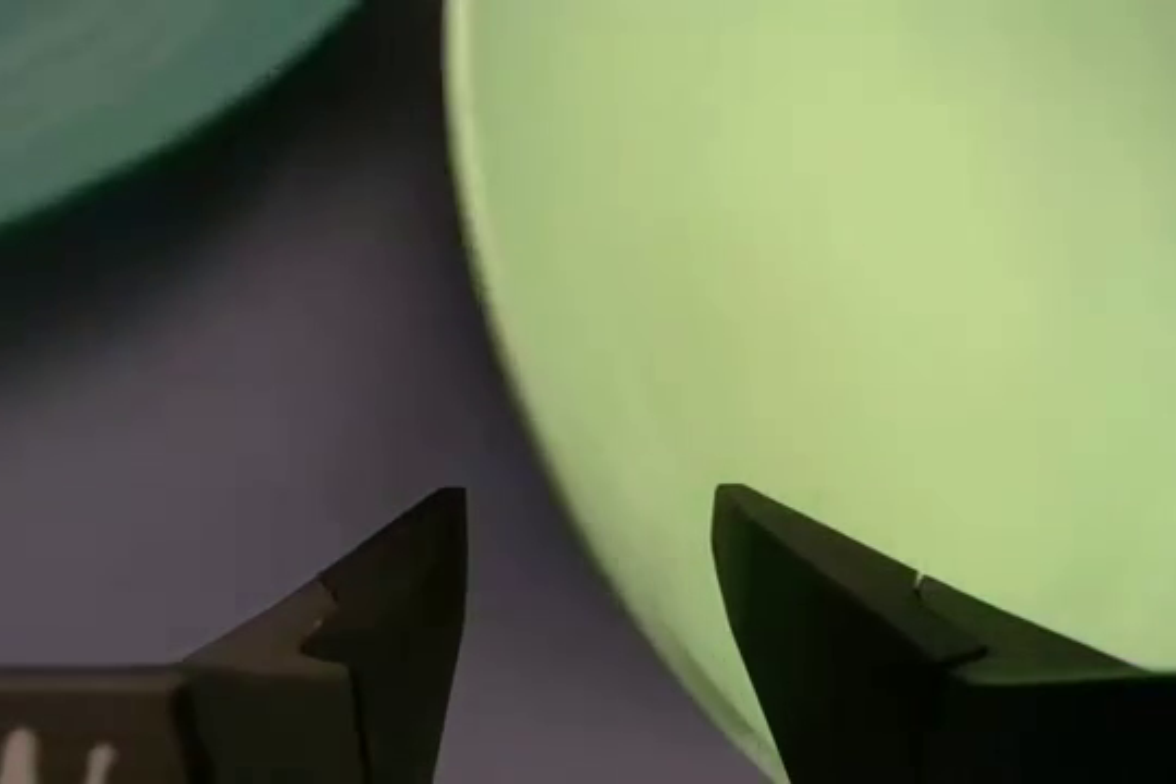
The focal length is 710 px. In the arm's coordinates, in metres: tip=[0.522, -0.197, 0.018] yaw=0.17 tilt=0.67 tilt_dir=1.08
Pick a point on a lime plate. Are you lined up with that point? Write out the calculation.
Lime plate: pixel (841, 227)
Where the gripper would land if lowered vertically: (527, 522)
Offset right in the image ≈ 0.072 m
Offset up in the image ≈ 0.065 m
Image right, in the arm's axes = (cos(yaw), sin(yaw)) = (cos(0.17), sin(0.17)) = (0.986, 0.169)
Image up, in the arm's axes = (-sin(yaw), cos(yaw)) = (-0.169, 0.986)
Move = offset right × image right + offset up × image up = 0.072 × (0.986, 0.169) + 0.065 × (-0.169, 0.986) = (0.060, 0.076) m
Target = tip + move = (0.522, -0.197) + (0.060, 0.076) = (0.582, -0.121) m
Length of the move = √(0.060² + 0.076²) = 0.097 m
Lined up (within 0.02 m)? 0.097 ≥ 0.02, so no
